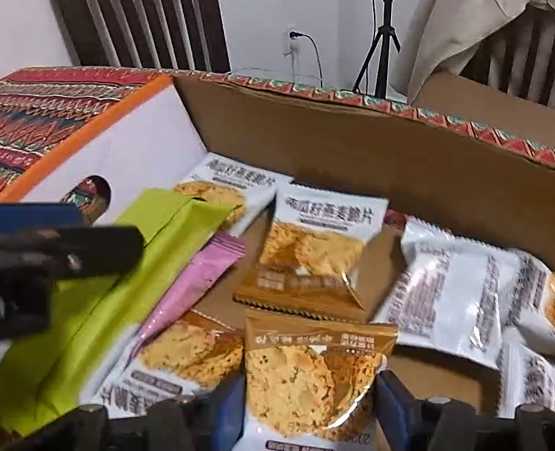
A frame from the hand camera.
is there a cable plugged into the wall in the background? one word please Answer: yes
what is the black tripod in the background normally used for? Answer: it's used to hold something like a camera or light steady.
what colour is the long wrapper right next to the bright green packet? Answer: pink
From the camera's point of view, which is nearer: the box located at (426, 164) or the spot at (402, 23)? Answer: the box located at (426, 164)
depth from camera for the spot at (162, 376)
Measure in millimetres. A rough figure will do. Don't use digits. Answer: one hundred forty-eight millimetres
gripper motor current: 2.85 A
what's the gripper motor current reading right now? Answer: the gripper motor current is 2.85 A.
